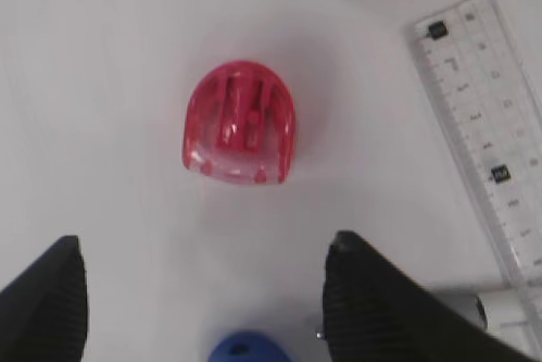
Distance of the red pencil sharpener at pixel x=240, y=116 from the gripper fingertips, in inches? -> 2.5 in.
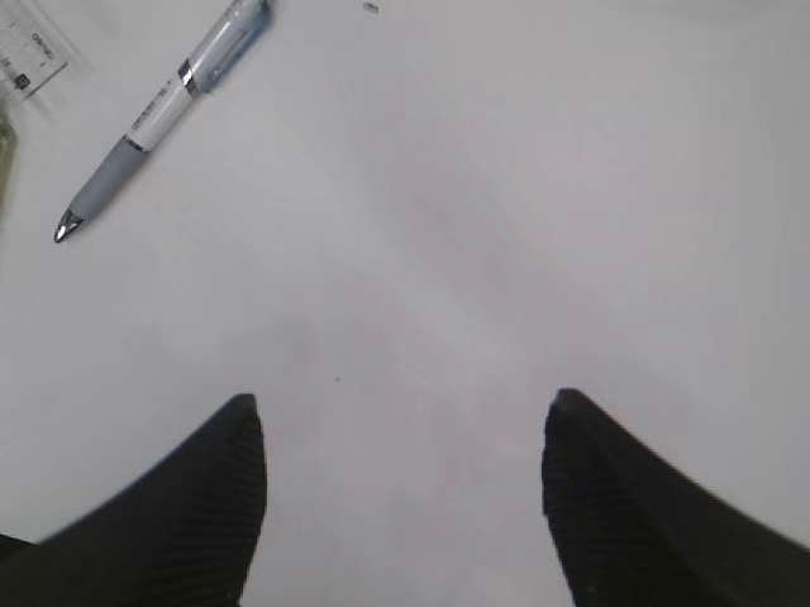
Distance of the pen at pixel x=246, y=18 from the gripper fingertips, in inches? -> 7.8 in.
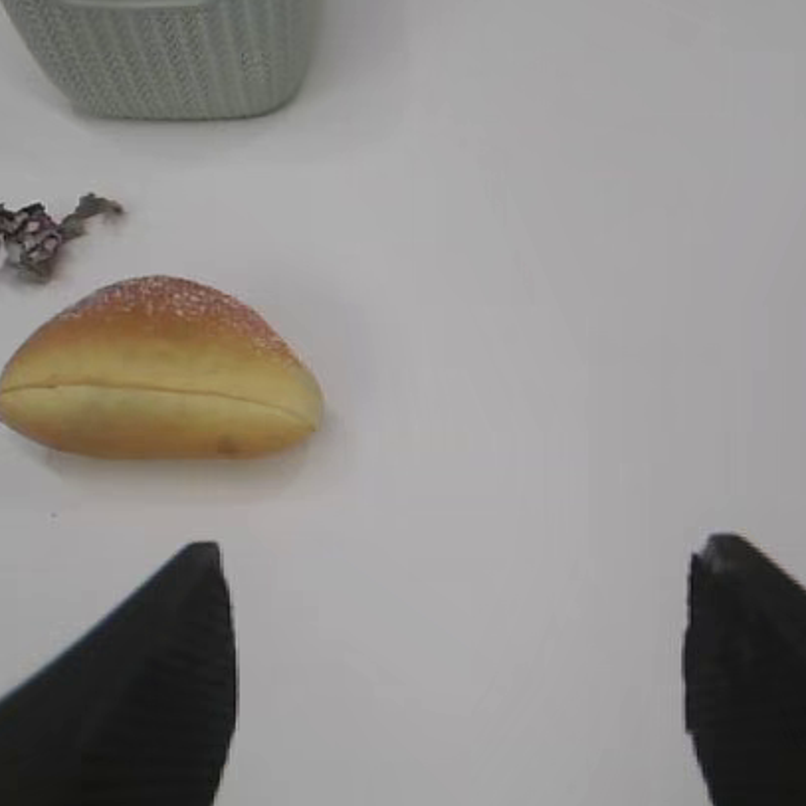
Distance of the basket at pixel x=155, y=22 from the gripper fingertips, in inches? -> 15.4 in.
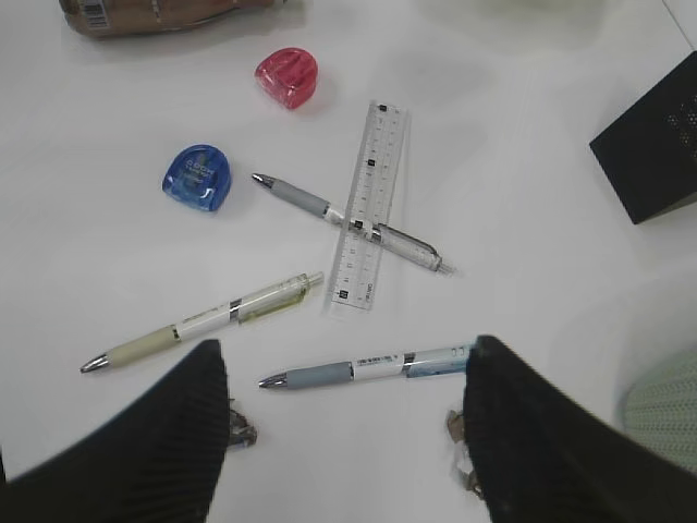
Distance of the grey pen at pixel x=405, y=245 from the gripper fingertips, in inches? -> 9.3 in.
